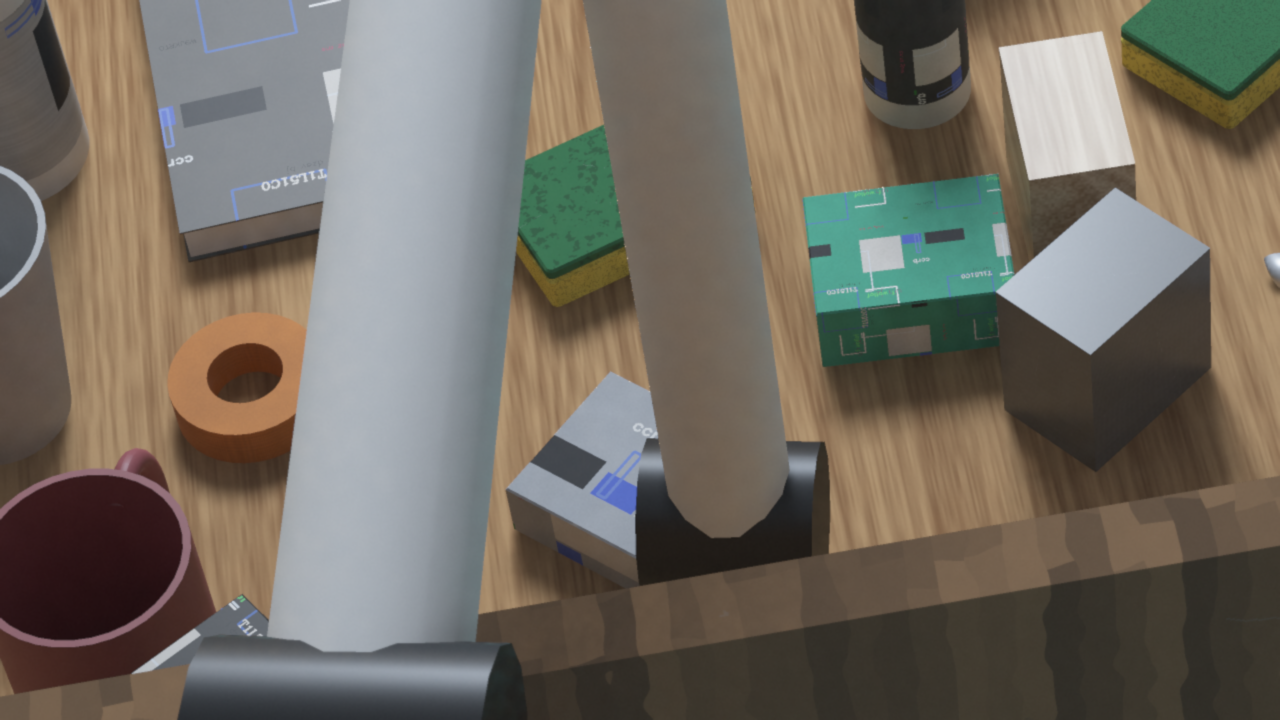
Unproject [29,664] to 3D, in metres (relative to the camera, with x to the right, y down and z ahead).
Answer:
(-0.226, 0.113, 1.567)

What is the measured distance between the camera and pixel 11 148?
5.967 feet

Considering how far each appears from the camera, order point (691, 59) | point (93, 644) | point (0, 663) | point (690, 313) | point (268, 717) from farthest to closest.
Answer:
point (0, 663) > point (93, 644) > point (690, 313) > point (691, 59) > point (268, 717)

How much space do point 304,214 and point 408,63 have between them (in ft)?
2.814

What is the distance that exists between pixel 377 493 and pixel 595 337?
0.863 meters

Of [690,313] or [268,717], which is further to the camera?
[690,313]

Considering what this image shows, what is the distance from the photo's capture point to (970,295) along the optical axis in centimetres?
171.1

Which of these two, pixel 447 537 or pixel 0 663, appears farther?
pixel 0 663

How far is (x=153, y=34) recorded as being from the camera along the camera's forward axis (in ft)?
6.159

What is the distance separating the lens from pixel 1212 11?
180.8 centimetres

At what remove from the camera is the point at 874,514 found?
168.9 cm

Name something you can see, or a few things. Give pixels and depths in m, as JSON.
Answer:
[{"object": "block", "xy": [1105, 329], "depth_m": 1.640}, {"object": "box", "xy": [907, 268], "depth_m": 1.723}]

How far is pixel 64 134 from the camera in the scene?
6.020ft

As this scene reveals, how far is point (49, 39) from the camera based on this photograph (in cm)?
180.3

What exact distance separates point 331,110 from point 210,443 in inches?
7.02

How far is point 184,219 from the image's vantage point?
1805 millimetres

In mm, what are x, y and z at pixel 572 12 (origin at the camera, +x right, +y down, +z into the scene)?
(-30, -154, 1884)

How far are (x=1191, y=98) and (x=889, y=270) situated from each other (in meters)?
0.171
